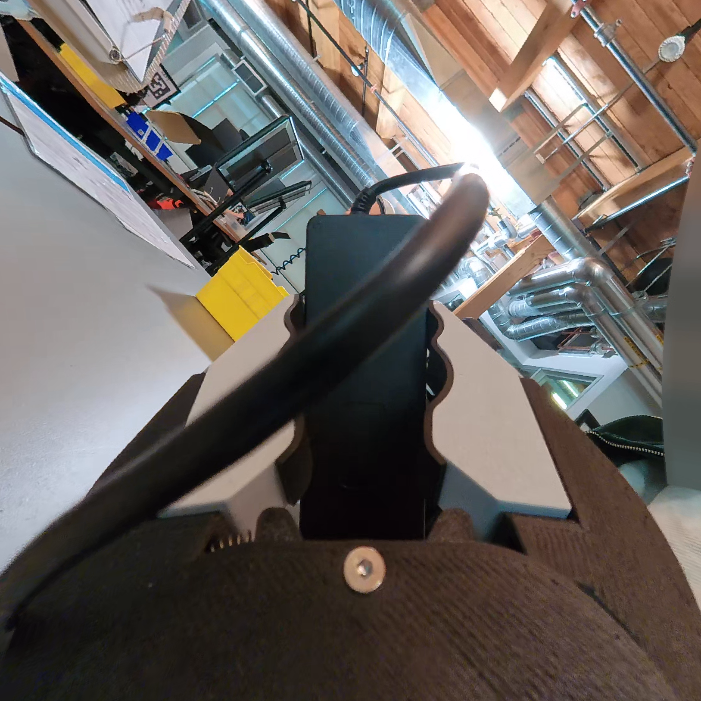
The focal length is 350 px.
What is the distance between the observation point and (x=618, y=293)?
2.330 meters

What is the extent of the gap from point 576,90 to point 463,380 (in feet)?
11.282

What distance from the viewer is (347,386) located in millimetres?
129

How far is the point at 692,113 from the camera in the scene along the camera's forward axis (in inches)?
78.98

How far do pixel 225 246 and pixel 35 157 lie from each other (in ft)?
13.041

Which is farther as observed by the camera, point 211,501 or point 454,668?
point 211,501

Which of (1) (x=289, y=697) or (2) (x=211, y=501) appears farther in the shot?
(2) (x=211, y=501)

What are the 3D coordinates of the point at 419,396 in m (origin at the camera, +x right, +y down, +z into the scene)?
(0.026, 0.016, 0.126)

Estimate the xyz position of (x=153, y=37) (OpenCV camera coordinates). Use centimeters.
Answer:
(-19.4, -31.1, 34.1)

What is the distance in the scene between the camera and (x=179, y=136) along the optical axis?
8.035 feet

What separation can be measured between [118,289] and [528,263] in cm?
337.3

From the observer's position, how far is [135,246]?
474 millimetres

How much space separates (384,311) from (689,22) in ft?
10.274

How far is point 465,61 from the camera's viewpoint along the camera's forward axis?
117.11 inches

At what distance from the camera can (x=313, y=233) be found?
0.122m

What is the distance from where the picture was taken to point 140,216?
2.018ft

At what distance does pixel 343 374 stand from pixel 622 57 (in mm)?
2576

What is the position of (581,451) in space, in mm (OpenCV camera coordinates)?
(49, 21, 71)

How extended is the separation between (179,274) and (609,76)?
10.607 ft

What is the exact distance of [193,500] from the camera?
66mm
